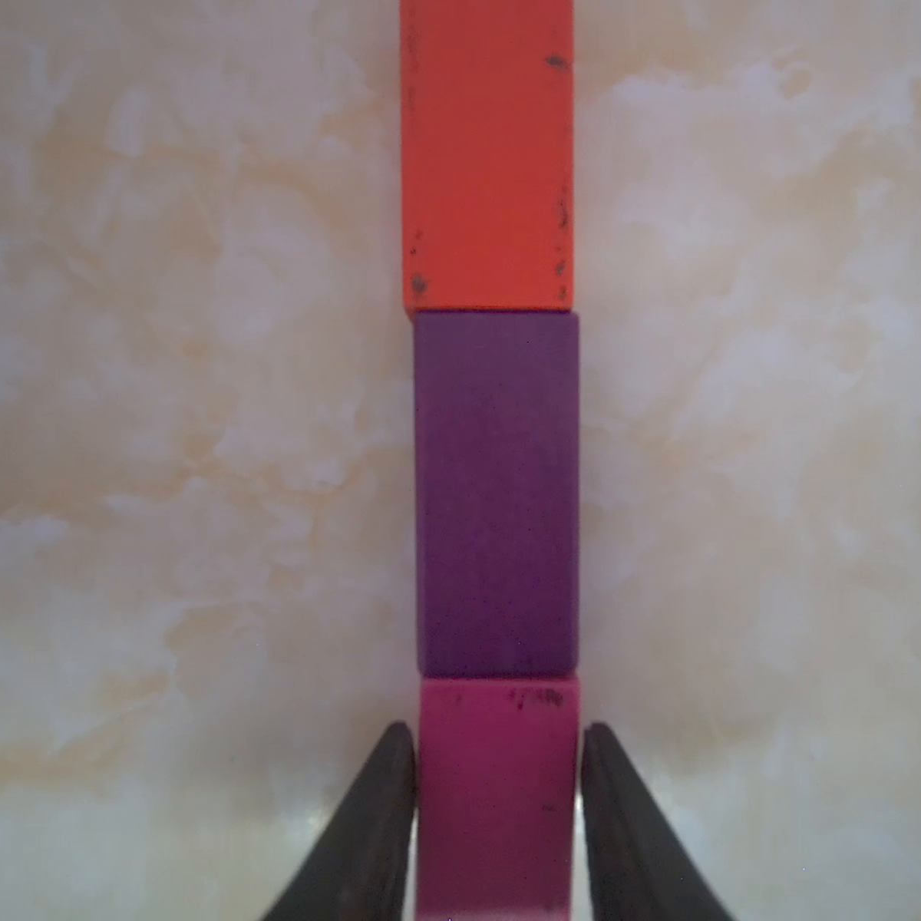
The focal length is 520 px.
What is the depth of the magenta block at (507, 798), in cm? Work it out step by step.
True size ≈ 2.6 cm
Edge pixels: (418, 798), (572, 798)
Size in the image = 572 − 418 = 154 px
Distance = focal length × true size / size in the image = 520 × 2.6 / 154 = 8.8 cm
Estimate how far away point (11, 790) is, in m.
0.102
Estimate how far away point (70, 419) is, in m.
0.100
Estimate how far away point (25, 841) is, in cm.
10.3
